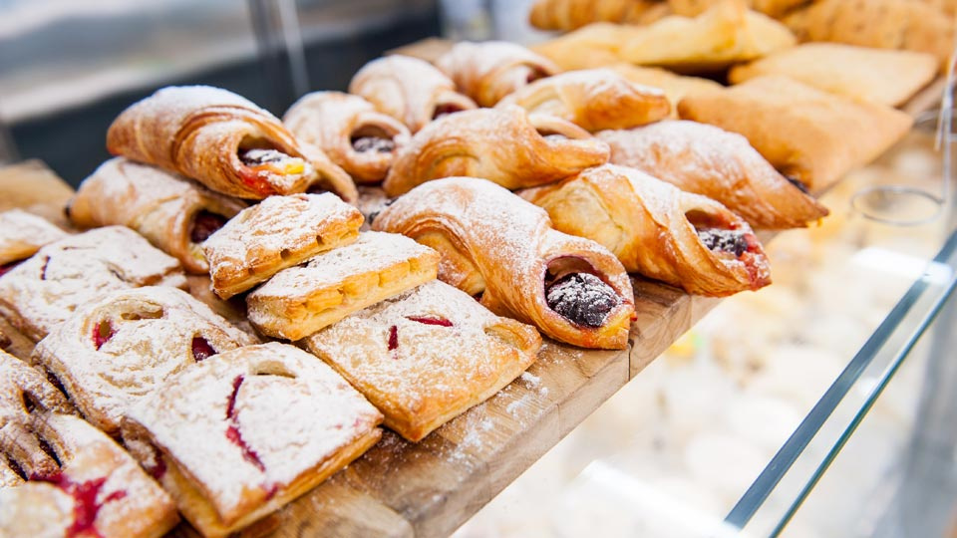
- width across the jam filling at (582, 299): 31 mm.
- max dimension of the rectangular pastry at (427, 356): 92 mm.
